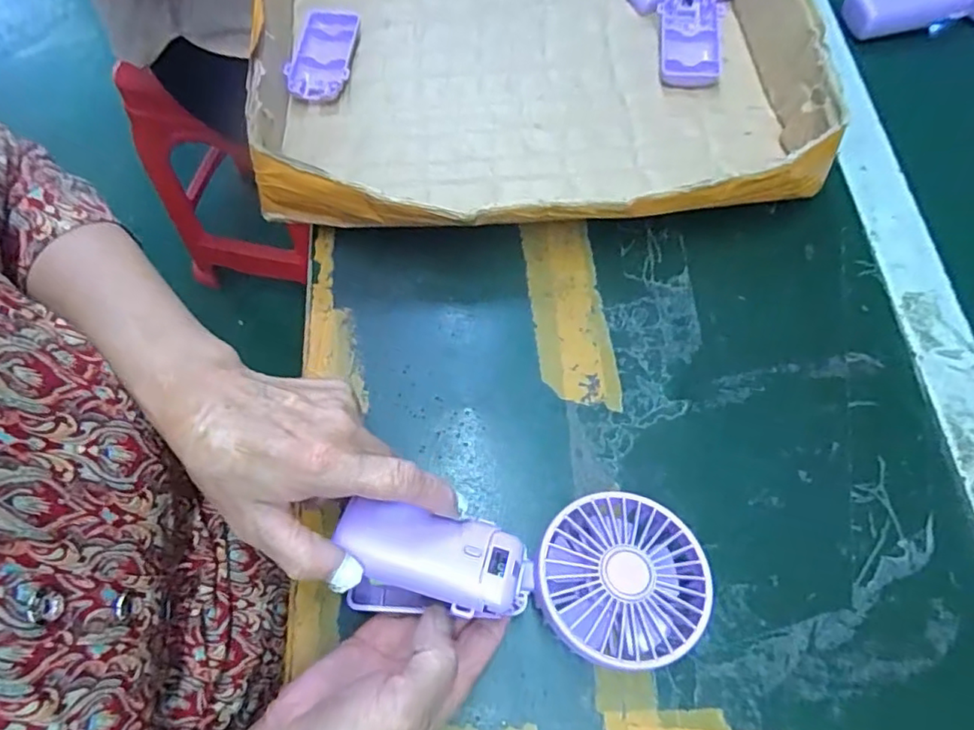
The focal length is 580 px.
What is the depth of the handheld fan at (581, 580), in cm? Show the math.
Opposite edges: (344, 578), (711, 578)
Real size ≈ 18.9 cm
Size in pixels = 711 - 344 = 367 px
Distance from the camera = focal length · real size / size in pixels = 580 · 18.9 / 367 = 29.9 cm
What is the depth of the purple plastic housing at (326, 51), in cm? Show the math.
Opposite edges: (332, 10), (309, 104)
Real size ≈ 8.1 cm
Size in pixels = √((332 - 309)² + (104 - 10)²) = 97 px
Distance from the camera = focal length · real size / size in pixels = 580 · 8.1 / 97 = 48.4 cm
